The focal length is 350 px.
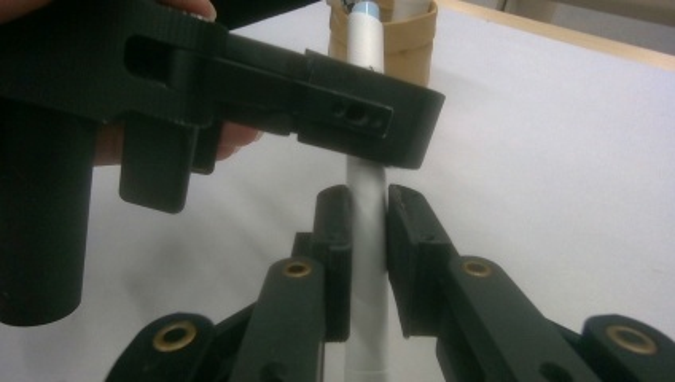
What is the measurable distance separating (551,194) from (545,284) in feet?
0.21

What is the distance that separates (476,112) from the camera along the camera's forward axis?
269mm

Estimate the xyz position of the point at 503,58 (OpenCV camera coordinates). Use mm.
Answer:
(160, -128, 328)

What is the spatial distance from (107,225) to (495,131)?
26.5cm

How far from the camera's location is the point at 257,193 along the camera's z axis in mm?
217

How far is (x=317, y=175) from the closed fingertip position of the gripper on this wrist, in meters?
0.12

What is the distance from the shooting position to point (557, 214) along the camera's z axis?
0.20 metres

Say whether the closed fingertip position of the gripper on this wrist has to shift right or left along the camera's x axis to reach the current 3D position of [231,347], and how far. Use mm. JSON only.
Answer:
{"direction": "left", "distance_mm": 28}

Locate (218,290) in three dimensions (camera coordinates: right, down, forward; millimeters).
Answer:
(-58, 49, 171)

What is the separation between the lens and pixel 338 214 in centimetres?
8.2

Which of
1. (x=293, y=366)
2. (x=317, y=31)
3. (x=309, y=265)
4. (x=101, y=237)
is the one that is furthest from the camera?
(x=317, y=31)

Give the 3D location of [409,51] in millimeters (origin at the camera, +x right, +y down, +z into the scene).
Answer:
(47, -89, 217)

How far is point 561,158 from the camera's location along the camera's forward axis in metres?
0.23

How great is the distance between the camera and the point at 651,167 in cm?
22.0

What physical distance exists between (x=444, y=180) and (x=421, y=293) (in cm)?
15.8

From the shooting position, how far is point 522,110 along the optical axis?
0.880 ft

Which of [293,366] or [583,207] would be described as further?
[583,207]

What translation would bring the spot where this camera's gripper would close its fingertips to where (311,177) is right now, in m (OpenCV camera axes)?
(-0.025, -0.018, 0.113)

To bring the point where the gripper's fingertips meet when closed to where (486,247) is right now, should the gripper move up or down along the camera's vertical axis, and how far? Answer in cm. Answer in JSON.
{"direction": "down", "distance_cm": 2.1}

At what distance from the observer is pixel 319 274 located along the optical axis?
66 mm

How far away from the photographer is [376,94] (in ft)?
0.23

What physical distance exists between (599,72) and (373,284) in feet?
1.11

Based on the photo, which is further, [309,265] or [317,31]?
[317,31]

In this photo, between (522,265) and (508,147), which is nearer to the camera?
(522,265)

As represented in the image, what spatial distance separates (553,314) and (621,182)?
0.11 meters

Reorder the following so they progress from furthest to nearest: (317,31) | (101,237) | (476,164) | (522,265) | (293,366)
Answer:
(317,31) > (476,164) > (101,237) > (522,265) > (293,366)
